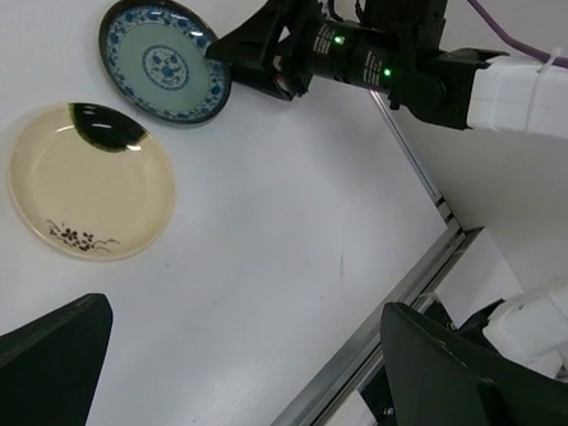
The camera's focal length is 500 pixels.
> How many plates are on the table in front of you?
Two plates
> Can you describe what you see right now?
I see a white tabletop with a cream plate and a blue-patterned plate on it, a black robotic gripper reaching in at the top, and dark gripper fingers at the bottom corners.
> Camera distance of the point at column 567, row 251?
74.9 centimeters
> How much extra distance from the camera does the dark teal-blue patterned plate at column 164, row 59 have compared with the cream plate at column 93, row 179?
8.8 centimeters
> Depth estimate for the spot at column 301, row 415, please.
52.2 centimeters
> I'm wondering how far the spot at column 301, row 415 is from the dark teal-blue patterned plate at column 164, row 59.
41.3 centimeters
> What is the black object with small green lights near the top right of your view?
It is a black robotic gripper on the end of a white arm.
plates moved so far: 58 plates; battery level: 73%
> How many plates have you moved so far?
I have moved 58 plates so far.
